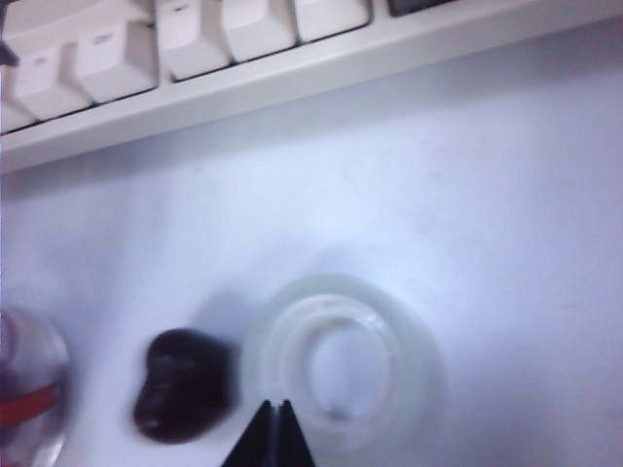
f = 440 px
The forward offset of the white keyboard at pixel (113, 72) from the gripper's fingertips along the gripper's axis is 6.6 cm.
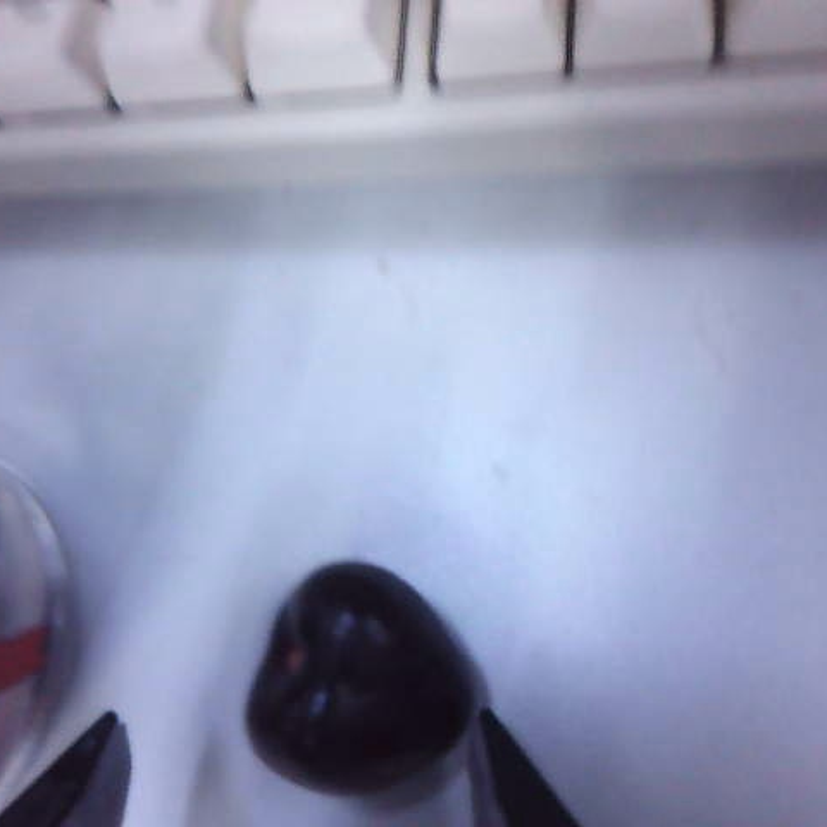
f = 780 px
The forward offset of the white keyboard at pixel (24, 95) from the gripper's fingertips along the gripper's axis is 7.3 cm.
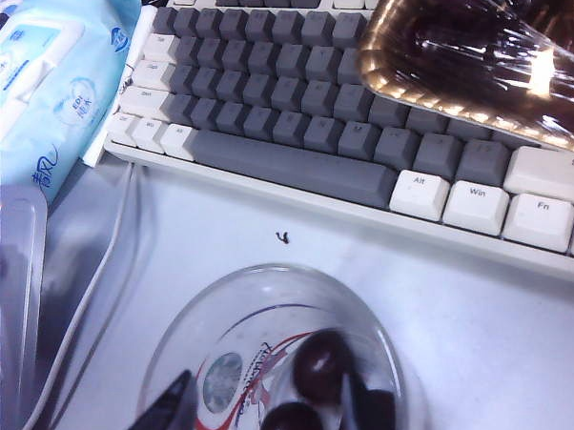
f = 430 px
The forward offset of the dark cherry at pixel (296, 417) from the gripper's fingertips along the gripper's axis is 4.0 cm.
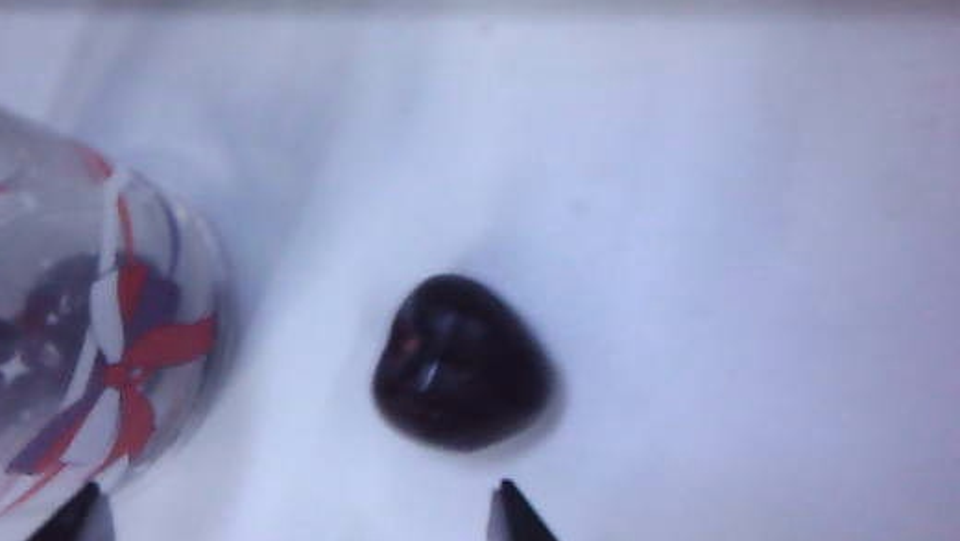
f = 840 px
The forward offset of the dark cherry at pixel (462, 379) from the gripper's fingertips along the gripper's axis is 3.9 cm.
